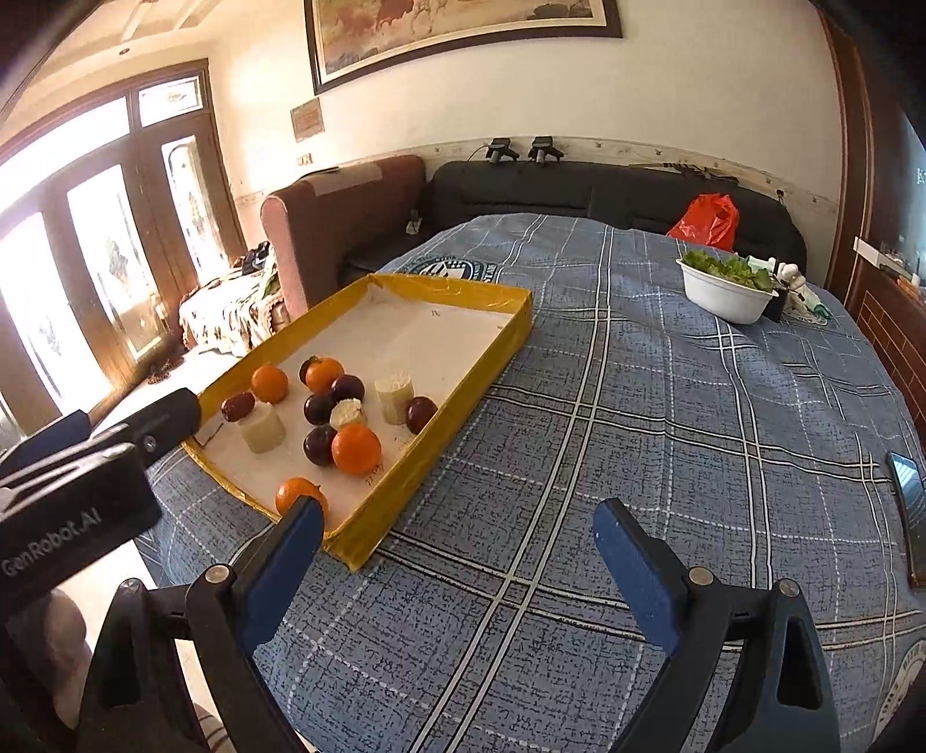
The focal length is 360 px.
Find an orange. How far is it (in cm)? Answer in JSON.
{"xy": [355, 448], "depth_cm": 22.9}
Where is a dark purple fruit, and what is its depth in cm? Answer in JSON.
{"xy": [316, 445], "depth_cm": 23.7}
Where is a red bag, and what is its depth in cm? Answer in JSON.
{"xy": [712, 218], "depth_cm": 79.7}
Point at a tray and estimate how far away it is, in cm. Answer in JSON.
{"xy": [451, 333], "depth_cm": 38.1}
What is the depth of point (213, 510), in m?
0.214
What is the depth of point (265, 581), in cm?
6.6
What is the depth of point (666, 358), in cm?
30.8
